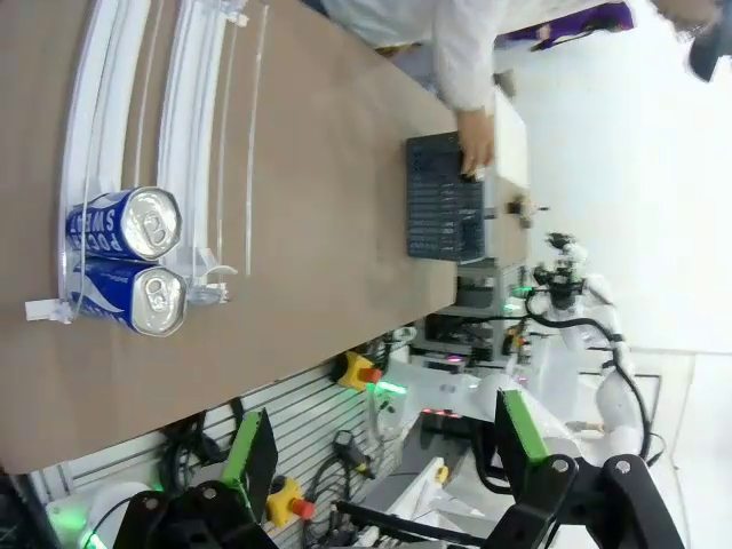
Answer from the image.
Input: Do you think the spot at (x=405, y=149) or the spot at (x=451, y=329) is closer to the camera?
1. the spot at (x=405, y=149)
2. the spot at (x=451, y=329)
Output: 1. the spot at (x=405, y=149)
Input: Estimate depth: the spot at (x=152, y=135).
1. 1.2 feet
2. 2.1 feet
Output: 1. 1.2 feet
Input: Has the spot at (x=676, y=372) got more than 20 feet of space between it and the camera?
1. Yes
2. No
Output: 2. No
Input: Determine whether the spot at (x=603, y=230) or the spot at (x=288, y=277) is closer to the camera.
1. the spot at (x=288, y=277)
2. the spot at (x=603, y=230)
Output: 1. the spot at (x=288, y=277)
